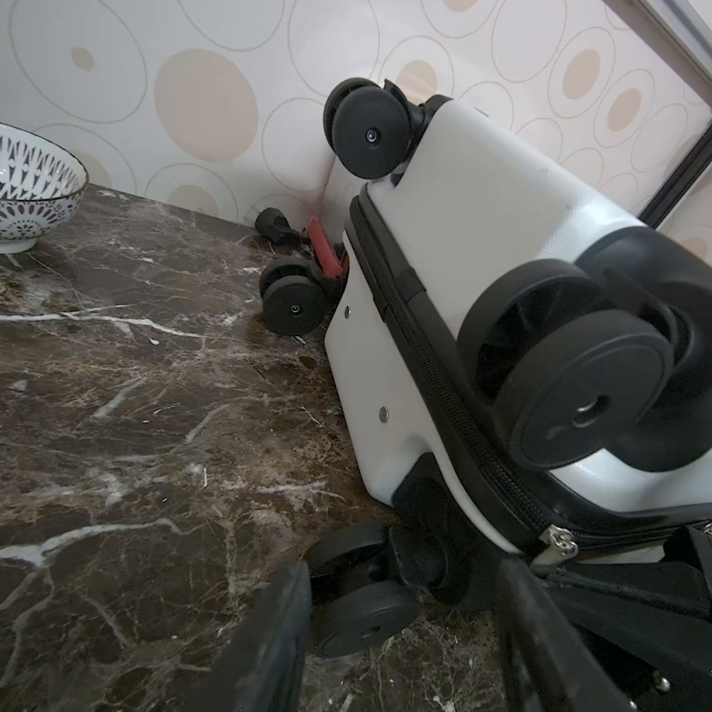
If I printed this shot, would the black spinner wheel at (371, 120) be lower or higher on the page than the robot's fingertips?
higher
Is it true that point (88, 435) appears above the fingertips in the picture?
yes
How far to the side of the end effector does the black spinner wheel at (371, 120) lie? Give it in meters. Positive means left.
0.019
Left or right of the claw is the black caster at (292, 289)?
left
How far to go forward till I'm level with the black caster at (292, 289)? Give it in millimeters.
265
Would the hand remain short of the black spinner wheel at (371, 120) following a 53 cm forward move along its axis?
no
